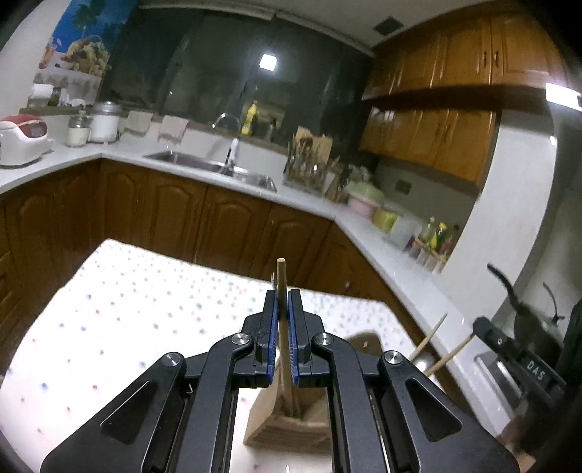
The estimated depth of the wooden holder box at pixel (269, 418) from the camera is 14.3 cm.
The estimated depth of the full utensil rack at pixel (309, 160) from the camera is 144.8 cm.
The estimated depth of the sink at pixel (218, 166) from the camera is 145.1 cm.
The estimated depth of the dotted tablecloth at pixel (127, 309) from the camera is 30.1 cm.
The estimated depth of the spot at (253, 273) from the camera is 135.0 cm.
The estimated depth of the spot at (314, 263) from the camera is 137.0 cm.
